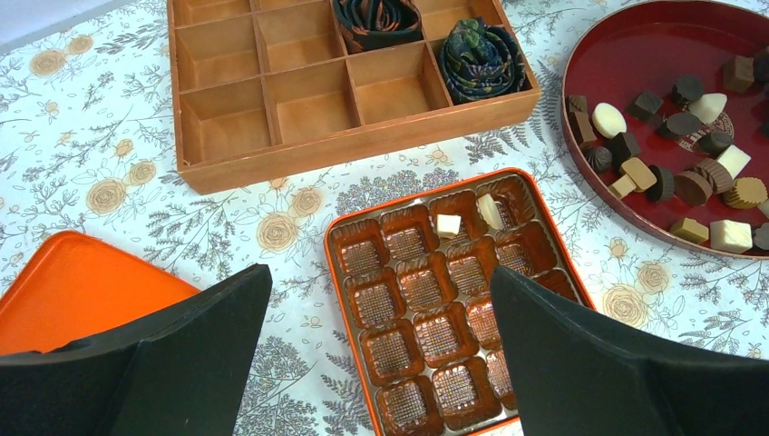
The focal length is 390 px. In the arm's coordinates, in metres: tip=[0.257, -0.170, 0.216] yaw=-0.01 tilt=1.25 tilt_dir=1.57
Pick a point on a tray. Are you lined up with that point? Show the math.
Tray: pixel (409, 277)
Where the gripper would land, going straight down: (386, 330)
Error right in the image ≈ 0.021 m
Error up in the image ≈ 0.046 m
Image right, in the arm's axes = (cos(yaw), sin(yaw)) = (cos(-0.01), sin(-0.01)) = (1.000, -0.010)
Image up, in the arm's axes = (-sin(yaw), cos(yaw)) = (0.010, 1.000)
Move = error right · image right + error up · image up = 0.021 · (1.000, -0.010) + 0.046 · (0.010, 1.000) = (0.021, 0.046) m
New position = tip + move = (0.257, -0.170) + (0.021, 0.046) = (0.278, -0.124) m
Length of the move = √(0.021² + 0.046²) = 0.051 m
Lined up (within 0.02 m)? 0.051 ≥ 0.02, so no
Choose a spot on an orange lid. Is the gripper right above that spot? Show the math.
Orange lid: pixel (86, 288)
Where the gripper would land, going straight down: (386, 330)
Error right in the image ≈ -0.275 m
Error up in the image ≈ 0.036 m
Image right, in the arm's axes = (cos(yaw), sin(yaw)) = (cos(-0.01), sin(-0.01)) = (1.000, -0.010)
Image up, in the arm's axes = (-sin(yaw), cos(yaw)) = (0.010, 1.000)
Move = error right · image right + error up · image up = -0.275 · (1.000, -0.010) + 0.036 · (0.010, 1.000) = (-0.275, 0.039) m
New position = tip + move = (0.257, -0.170) + (-0.275, 0.039) = (-0.018, -0.131) m
Length of the move = √((-0.275)² + 0.039²) = 0.278 m
Lined up (within 0.02 m)? 0.278 ≥ 0.02, so no
